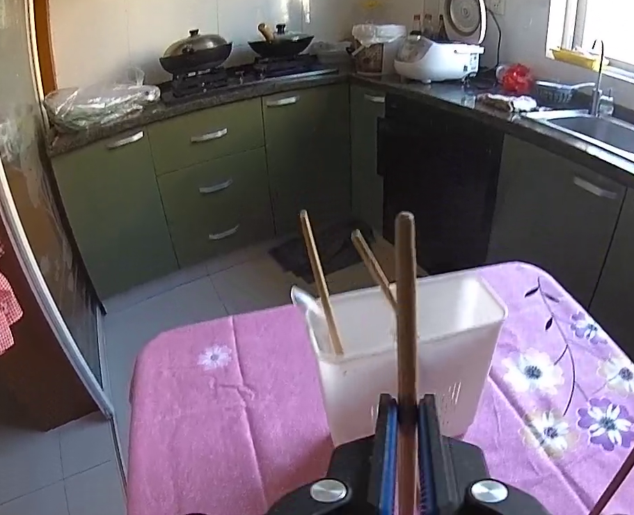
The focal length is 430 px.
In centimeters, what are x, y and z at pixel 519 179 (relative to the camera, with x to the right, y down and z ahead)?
(55.0, -22.8, 108.2)

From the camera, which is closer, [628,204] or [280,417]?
[280,417]

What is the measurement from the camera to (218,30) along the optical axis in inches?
74.82

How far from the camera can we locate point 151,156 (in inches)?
61.82

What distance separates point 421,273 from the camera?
1713mm

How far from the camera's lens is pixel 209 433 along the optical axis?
41.3cm

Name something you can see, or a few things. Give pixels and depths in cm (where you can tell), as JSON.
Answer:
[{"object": "white plastic utensil holder", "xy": [456, 362], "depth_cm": 30.2}, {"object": "tablecloth", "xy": [199, 417], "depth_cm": 43.1}, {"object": "white spoon", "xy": [303, 300]}]

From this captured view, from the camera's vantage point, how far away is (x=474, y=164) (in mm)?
1215

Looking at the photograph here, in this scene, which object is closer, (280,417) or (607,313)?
(280,417)

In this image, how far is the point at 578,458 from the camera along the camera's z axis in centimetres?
32.7

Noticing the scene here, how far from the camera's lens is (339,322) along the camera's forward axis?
0.323 meters

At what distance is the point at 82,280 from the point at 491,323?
176.4cm

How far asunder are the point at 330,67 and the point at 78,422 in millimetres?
1787

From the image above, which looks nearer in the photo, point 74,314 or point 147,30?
point 74,314

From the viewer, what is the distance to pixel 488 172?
3.846ft

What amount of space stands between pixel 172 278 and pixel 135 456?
5.207 ft

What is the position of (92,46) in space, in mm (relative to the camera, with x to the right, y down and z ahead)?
(-1113, -1007, 1657)

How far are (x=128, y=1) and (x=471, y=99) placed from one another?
1.635 metres
